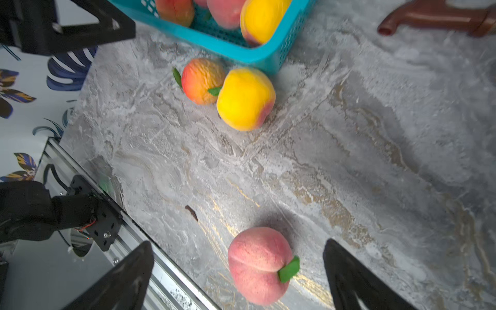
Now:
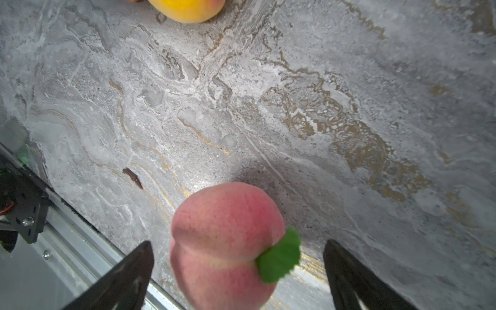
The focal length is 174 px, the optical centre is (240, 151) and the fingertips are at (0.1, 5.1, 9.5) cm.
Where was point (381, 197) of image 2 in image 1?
[348, 245]
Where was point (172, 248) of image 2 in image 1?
[232, 261]
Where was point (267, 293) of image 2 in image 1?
[283, 290]
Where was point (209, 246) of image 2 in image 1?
[256, 261]
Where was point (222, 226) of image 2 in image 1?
[263, 251]
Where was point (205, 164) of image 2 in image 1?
[243, 210]
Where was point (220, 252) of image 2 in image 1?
[262, 264]
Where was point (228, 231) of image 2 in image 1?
[266, 254]
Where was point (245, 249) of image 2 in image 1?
[274, 264]
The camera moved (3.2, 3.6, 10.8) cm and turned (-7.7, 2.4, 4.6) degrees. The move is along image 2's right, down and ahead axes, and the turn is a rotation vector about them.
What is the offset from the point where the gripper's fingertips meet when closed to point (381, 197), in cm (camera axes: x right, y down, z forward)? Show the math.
In image 1: (348, 245)
Lens distortion: small
With the camera's turn undone = (348, 245) rotated by (7.7, -2.4, -4.6) degrees = (338, 207)
Disparity in x = 338 − 381 = -43 px
Pixels from centre = 338 − 240 = 98 px
Depth = (focal length × move right − pixels from centre × move ahead) ÷ disparity = (174 × 3.2 − 98 × 10.8) ÷ (-43) = (556.8 − 1058.4) ÷ (-43) = -501.6 ÷ (-43) = 11.7 cm
Right of the camera ≈ 9.5 cm
Down from the camera ≈ 2.9 cm
Offset = (right, down, depth) − fingertips = (9.5, 2.9, 11.7) − (0.1, 5.1, 9.5) = (9.4, -2.2, 2.2) cm
Would closing now pinch that exact spot? no
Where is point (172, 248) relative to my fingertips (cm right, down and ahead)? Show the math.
In image 1: (232, 261)
Lens distortion: small
With the camera's turn undone = (232, 261) rotated by (7.7, -2.4, -4.6) degrees = (233, 231)
Disparity in x = 233 − 172 = 61 px
Pixels from centre = 233 − 240 = -7 px
Depth = (focal length × move right − pixels from centre × move ahead) ÷ disparity = (174 × 3.2 − (-7) × 10.8) ÷ 61 = (556.8 − (-75.6)) ÷ 61 = 632.4 ÷ 61 = 10.4 cm
Right of the camera ≈ -4.1 cm
Down from the camera ≈ 5.4 cm
Offset = (right, down, depth) − fingertips = (-4.1, 5.4, 10.4) − (0.1, 5.1, 9.5) = (-4.2, 0.3, 0.9) cm
Would closing now pinch that exact spot? maybe
